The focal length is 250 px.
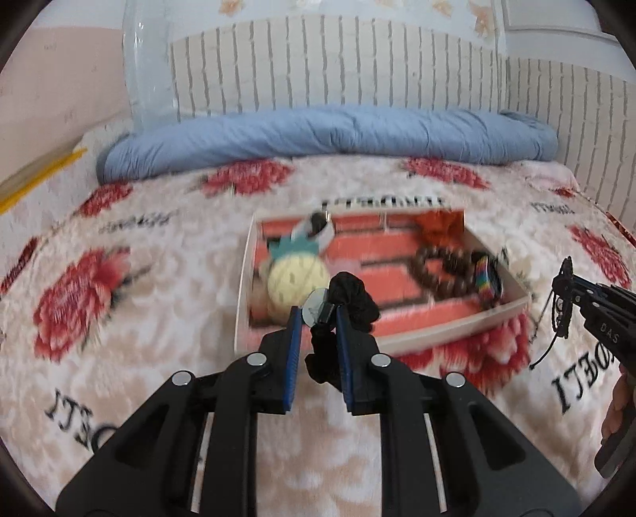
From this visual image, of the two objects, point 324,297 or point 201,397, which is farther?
point 324,297

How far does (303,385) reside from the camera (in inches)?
7.54

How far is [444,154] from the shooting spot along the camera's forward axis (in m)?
0.725

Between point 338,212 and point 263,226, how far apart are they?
119mm

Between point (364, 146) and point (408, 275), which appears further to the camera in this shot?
point (364, 146)

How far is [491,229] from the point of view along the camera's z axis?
0.390 meters

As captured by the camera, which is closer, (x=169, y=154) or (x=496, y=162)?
(x=169, y=154)

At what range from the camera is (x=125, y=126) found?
0.777 meters

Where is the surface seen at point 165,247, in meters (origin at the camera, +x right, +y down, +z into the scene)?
(-0.255, -0.009, 0.357)

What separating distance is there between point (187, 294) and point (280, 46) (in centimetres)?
112.2

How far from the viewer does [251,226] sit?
33.6 cm

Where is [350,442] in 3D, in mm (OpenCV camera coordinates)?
(26, 147, 149)

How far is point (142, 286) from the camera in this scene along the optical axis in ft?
0.929

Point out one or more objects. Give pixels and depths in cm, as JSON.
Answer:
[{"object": "blanket", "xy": [119, 318], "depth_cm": 23.2}, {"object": "black scrunchie", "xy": [351, 296], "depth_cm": 12.9}]

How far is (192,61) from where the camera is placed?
2.571ft

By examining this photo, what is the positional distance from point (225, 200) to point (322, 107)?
576 mm

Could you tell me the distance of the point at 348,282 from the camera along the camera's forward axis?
0.435 feet

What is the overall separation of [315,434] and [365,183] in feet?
1.637
